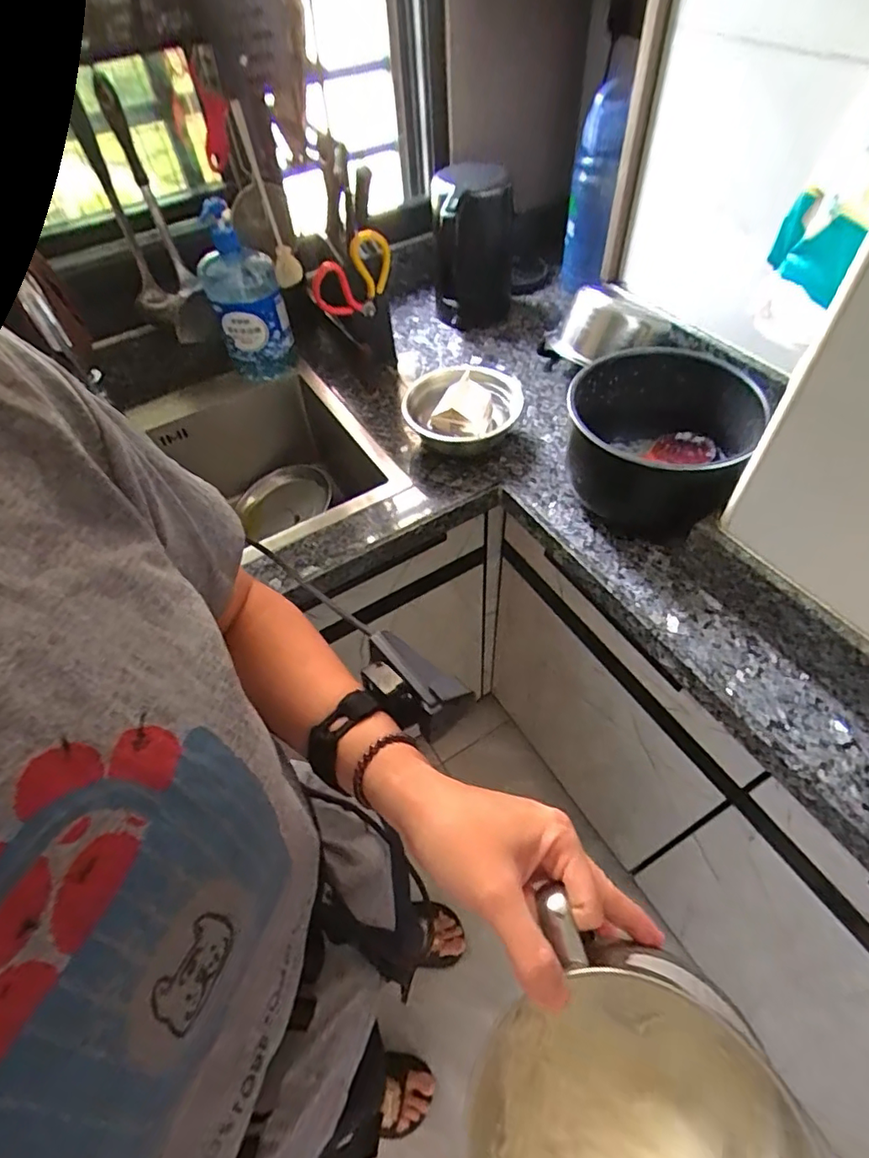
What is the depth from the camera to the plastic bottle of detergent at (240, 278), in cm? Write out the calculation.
Opposite edges: (206, 199), (279, 376)
Physical size across the view ≈ 31.0 cm
Size in the image = sqrt((279 - 206)^2 + (376 - 199)^2) = 191 px
Focal length ≈ 550 px
Depth = focal length * physical size / size in the image = 550 * 31.0 / 191 = 89.3 cm
